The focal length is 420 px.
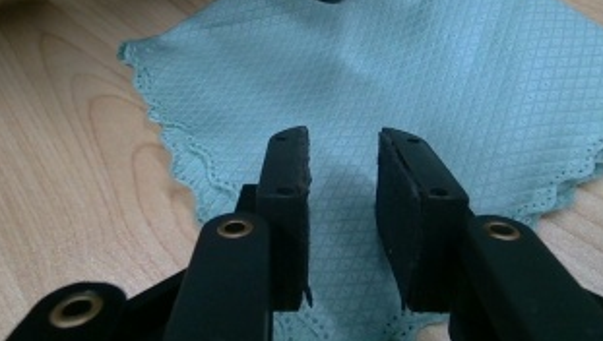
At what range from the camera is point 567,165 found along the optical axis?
97 mm

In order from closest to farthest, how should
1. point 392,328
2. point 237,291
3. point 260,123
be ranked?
point 237,291 → point 392,328 → point 260,123

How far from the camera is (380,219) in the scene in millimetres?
93

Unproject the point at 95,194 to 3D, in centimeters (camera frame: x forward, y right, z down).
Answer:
(12.6, -6.1, 0.7)

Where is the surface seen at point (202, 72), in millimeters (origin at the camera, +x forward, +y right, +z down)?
(141, -33, -33)

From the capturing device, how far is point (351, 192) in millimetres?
103

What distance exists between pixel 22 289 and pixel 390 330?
97 mm

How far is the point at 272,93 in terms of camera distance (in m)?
0.131

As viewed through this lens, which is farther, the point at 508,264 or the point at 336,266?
the point at 336,266

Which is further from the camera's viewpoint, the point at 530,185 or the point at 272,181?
the point at 530,185

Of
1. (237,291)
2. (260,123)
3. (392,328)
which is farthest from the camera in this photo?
(260,123)

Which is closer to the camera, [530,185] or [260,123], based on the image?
[530,185]

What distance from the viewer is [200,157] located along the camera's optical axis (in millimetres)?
120

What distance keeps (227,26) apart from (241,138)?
0.051 m

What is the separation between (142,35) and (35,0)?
59 mm

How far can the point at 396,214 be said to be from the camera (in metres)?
0.083

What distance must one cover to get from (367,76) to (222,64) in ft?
0.165

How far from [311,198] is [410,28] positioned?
6.5cm

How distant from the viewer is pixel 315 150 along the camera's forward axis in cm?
11.1

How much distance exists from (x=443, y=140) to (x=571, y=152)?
1.16 inches

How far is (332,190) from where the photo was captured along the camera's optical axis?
0.339 ft

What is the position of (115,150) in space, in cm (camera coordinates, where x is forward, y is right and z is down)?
(13.3, -5.9, -0.6)

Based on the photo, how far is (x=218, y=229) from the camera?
0.221 ft
